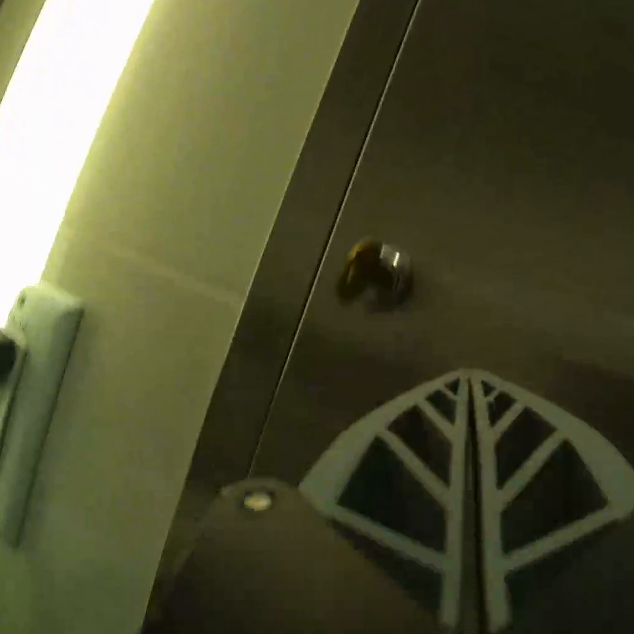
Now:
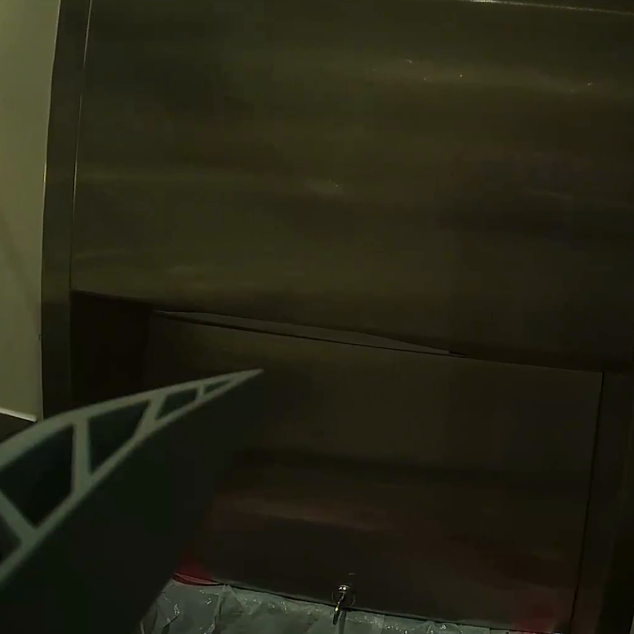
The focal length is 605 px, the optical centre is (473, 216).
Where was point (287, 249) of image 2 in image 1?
out of view
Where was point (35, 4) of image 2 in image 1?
[174, 358]
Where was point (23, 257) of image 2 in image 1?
out of view
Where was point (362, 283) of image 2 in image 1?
out of view
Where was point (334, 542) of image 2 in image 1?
out of view
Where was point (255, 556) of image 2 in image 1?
out of view
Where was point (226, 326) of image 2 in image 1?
out of view
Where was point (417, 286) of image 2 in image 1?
out of view
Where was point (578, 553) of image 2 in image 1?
out of view
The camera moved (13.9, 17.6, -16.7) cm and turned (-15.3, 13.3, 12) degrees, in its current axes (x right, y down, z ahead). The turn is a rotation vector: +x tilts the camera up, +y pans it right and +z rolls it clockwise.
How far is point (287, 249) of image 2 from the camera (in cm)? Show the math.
Match in image 1: out of view, so can't triangulate
Estimated depth ≈ 39.3 cm
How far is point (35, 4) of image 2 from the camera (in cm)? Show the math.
Match in image 1: (174, 358)
Lens distortion: too large to triangulate
Estimated depth ≈ 38.7 cm
